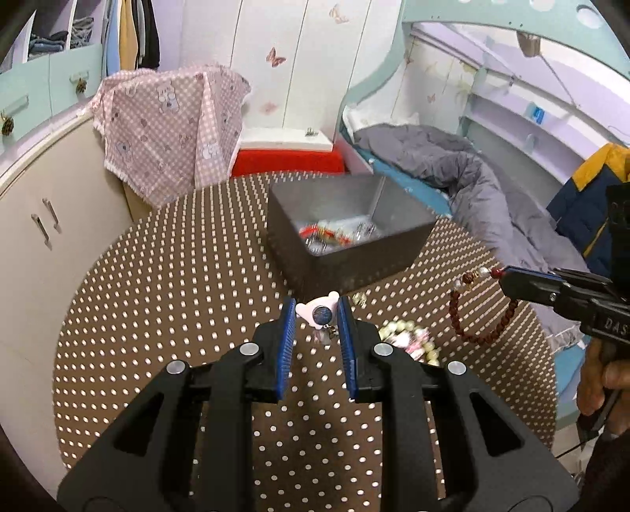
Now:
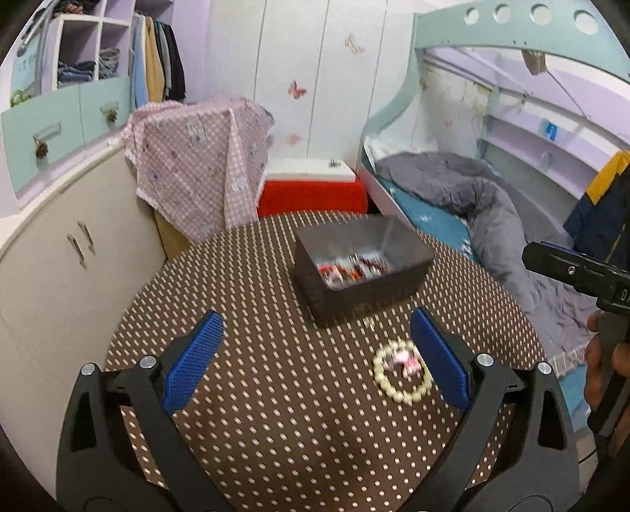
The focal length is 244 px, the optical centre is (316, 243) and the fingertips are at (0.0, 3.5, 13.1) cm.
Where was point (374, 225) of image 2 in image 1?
[362, 184]
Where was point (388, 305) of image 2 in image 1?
[380, 278]
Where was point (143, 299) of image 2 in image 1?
[102, 267]
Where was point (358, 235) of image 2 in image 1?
[343, 195]
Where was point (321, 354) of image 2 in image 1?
[303, 339]
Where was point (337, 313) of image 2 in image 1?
[321, 287]
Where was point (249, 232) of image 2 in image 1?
[215, 194]
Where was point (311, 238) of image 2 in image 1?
[289, 197]
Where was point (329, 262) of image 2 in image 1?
[310, 225]
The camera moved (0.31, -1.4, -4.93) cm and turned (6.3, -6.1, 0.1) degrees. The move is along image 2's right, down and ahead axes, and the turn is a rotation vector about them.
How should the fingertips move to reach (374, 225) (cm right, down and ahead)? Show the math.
Match in image 1: (362, 184)
Lens distortion: small
With the camera's turn undone = (362, 184) rotated by (-6.3, 6.1, -0.1) degrees = (388, 211)
Parallax in x = 388 - 374 = 14 px
Pixels from centre = 388 - 316 = 72 px
Depth = (focal length * move right - pixels from centre * move ahead) / parallax = (244 * 0.31 - 72 * (-4.93)) / 14 = (75.64 - (-354.96)) / 14 = 430.6 / 14 = 30.8 cm
Right of the camera: about 7.5 cm
Down from the camera: about -2.3 cm
From the fingertips = (right, down, depth) - fingertips = (7.5, -2.3, 30.8) - (0.0, 3.5, 13.1) = (7.5, -5.8, 17.7) cm
Is that point where the fingertips would close? no
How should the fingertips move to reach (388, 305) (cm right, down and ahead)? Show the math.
Match in image 1: (380, 278)
Lens distortion: too large to triangulate
Depth: about 26.2 cm
Right of the camera: about 8.2 cm
Down from the camera: about 7.0 cm
From the fingertips = (right, down, depth) - fingertips = (8.2, 7.0, 26.2) - (0.0, 3.5, 13.1) = (8.2, 3.5, 13.1) cm
Is that point where the fingertips would close? no
